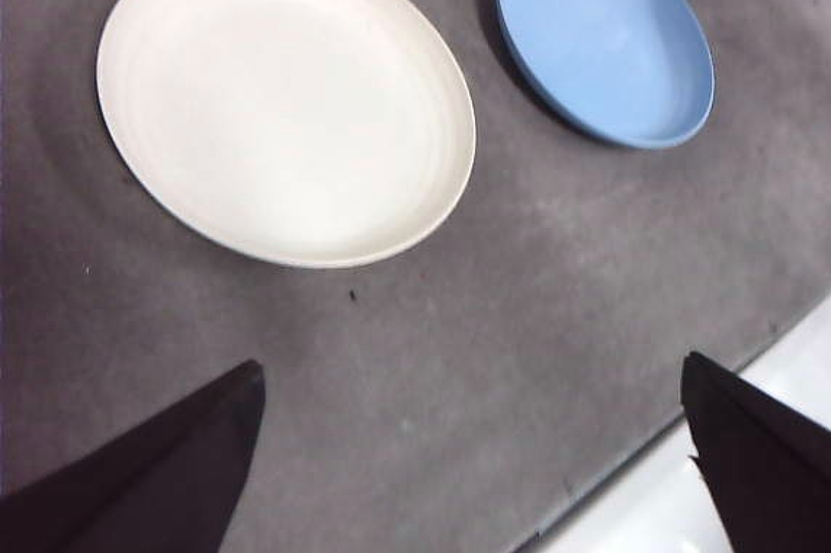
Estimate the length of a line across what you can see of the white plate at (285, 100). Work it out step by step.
Real span ≈ 20.4 cm
Opposite edges: (110, 14), (462, 190)
Apparent span = √((462 − 110)² + (190 − 14)²) = 394 px
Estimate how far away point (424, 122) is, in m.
0.414
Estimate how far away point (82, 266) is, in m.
0.303
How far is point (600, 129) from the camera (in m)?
0.465
